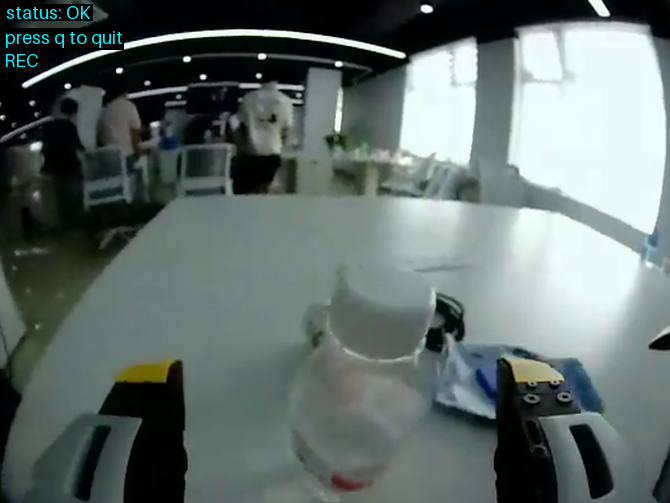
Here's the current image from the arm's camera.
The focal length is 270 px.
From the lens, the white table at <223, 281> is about 38.6 cm away.
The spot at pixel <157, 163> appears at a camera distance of 280.7 cm.
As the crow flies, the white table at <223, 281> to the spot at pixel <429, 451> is 34.9 cm.
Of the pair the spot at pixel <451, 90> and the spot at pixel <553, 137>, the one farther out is the spot at pixel <451, 90>.
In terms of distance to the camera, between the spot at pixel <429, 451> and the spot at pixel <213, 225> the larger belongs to the spot at pixel <213, 225>.
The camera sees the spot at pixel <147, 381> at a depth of 7.4 cm.
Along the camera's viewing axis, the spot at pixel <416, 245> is 60.1 cm out.
